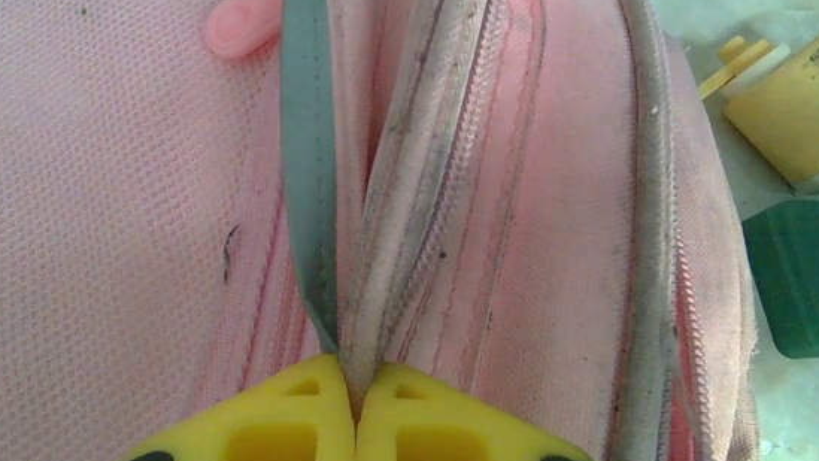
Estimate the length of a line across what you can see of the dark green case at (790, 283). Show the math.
Actual size ≈ 7.1 cm
Opposite edges: (790, 200), (790, 358)
Apparent size = 358 - 200 = 158 px
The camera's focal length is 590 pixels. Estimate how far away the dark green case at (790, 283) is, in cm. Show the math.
Depth = focal length × actual size / apparent size = 590 × 7.1 / 158 = 26.5 cm
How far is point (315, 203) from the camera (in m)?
0.10
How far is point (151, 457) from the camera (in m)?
0.06
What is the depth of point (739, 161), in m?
0.30
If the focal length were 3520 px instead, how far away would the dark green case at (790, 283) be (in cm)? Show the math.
Depth = focal length × actual size / apparent size = 3520 × 7.1 / 158 = 158.2 cm
